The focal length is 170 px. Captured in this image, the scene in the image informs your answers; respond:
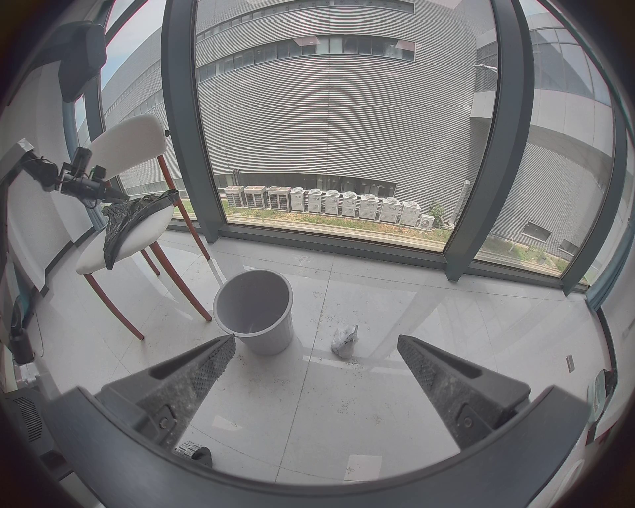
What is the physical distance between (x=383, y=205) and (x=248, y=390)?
948mm

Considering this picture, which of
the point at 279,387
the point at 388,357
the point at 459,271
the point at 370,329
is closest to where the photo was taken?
the point at 279,387

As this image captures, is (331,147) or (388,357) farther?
(331,147)

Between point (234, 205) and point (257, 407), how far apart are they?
3.418 feet

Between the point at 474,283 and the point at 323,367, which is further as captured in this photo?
the point at 474,283

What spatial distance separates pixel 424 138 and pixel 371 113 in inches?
9.63

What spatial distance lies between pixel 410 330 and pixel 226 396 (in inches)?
28.13

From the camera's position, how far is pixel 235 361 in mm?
518

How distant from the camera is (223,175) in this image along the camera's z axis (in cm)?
88.2

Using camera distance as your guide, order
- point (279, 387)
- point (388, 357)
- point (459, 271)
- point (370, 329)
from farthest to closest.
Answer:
1. point (459, 271)
2. point (370, 329)
3. point (388, 357)
4. point (279, 387)

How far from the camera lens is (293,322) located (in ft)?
2.124

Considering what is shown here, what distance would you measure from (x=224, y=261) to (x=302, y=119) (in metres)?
0.822

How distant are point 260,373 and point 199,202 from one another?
92.5 centimetres

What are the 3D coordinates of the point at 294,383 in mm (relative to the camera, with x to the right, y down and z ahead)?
(-73, 417, 478)

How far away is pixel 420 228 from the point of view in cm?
82.2

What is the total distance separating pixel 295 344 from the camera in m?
0.580

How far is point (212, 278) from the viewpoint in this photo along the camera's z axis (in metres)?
0.806

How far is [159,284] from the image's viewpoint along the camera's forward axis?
2.466 feet

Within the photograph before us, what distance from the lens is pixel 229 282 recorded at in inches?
19.05

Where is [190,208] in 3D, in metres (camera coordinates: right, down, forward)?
(-0.928, -0.342, 1.072)

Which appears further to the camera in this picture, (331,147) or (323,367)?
(331,147)

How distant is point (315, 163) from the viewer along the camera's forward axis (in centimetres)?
75.1

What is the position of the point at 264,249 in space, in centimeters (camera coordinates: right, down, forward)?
(-30.7, -3.0, 98.3)
